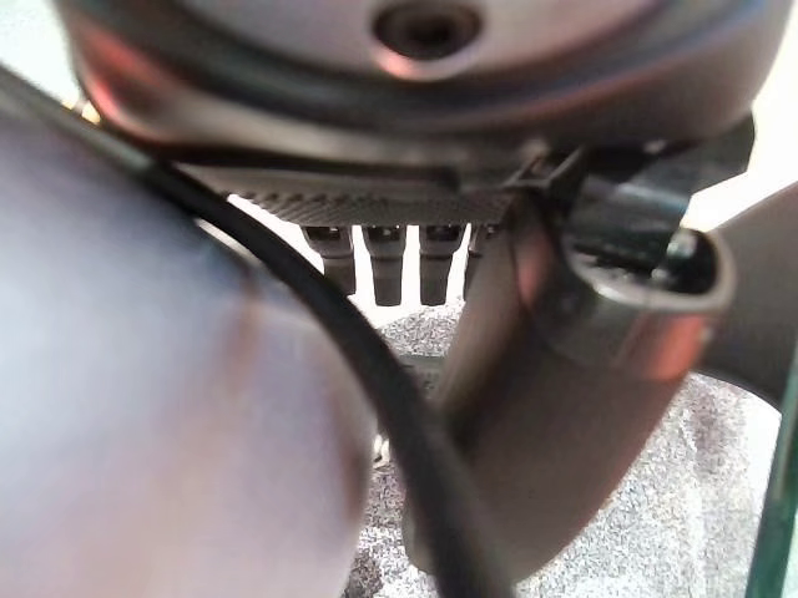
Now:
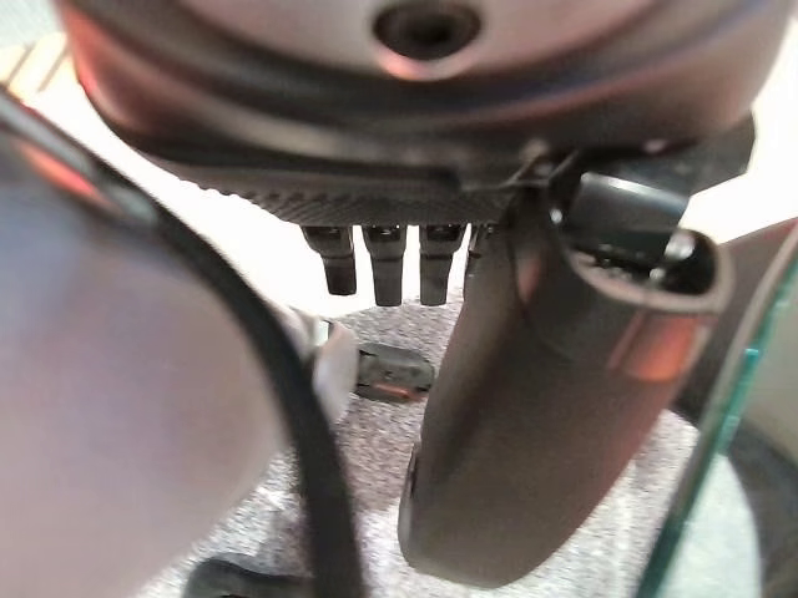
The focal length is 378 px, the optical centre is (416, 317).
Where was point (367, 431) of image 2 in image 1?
hidden
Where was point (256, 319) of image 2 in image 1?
moved
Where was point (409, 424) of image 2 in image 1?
hidden
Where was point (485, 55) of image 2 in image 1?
on the gripper
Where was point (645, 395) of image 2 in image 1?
on the gripper
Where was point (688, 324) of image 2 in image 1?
on the gripper
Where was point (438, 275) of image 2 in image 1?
on the gripper
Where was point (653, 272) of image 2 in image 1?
on the gripper
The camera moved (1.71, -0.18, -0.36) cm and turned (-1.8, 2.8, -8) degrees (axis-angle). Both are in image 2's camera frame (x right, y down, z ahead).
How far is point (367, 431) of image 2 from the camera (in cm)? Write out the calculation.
Match in image 1: hidden, so can't triangulate
Estimated depth: about 52.7 cm
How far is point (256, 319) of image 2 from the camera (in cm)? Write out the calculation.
Match in image 1: it moved, so can't triangulate
Estimated depth: about 6.7 cm
